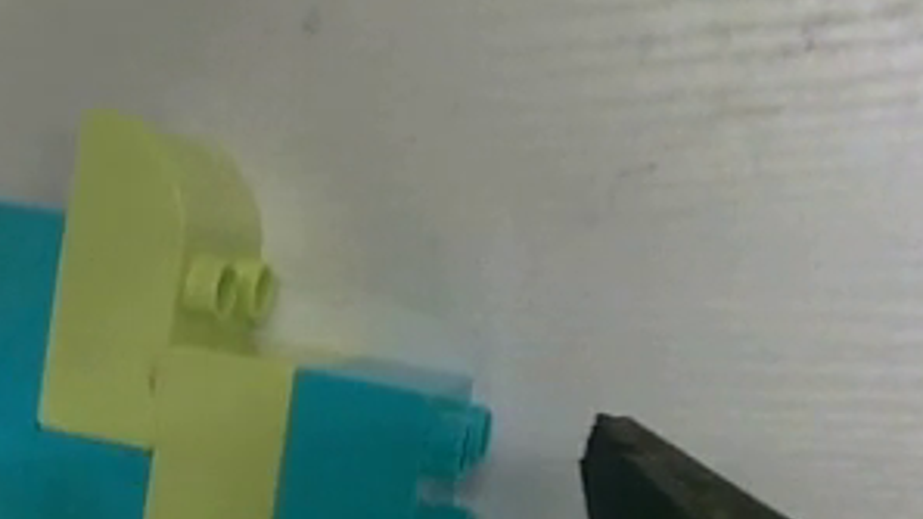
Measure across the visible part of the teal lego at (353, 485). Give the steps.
Actual size ≈ 2.5 cm
Opposite edges: (280, 473), (455, 502)
Size in the image = √((455 − 280)² + (502 − 473)²) = 177 px
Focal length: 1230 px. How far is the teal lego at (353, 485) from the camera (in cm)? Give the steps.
Distance = focal length × actual size ÷ size in the image = 1230 × 2.5 ÷ 177 = 17.4 cm
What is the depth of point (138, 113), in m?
0.209
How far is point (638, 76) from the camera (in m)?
0.185
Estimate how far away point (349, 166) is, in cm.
19.8
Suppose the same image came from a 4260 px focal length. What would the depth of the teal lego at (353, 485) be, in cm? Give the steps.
Distance = focal length × actual size ÷ size in the image = 4260 × 2.5 ÷ 177 = 60.2 cm
